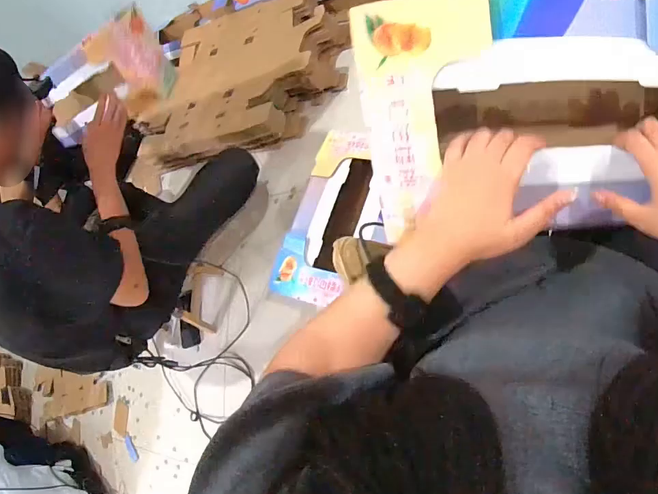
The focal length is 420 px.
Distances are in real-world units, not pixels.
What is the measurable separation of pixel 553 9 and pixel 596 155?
0.502 feet

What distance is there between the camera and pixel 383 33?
34.3 cm

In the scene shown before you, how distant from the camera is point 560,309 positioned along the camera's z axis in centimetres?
34.7

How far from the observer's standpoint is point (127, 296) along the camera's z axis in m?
0.707

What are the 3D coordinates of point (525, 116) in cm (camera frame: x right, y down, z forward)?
(20.7, -14.7, 40.8)

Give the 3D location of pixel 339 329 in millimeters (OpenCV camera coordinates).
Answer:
(8, 72, 366)

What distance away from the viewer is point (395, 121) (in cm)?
38.3

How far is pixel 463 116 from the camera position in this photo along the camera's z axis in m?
0.439

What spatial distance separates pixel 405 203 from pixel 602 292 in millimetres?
221

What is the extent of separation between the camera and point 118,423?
47.38 inches

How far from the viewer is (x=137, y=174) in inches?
58.04

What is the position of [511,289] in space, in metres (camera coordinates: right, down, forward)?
(0.193, 0.045, 0.414)

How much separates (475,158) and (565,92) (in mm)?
157

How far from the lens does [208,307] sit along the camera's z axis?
116.6 cm

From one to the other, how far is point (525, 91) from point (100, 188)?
0.781m

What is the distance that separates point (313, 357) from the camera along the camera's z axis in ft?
1.222
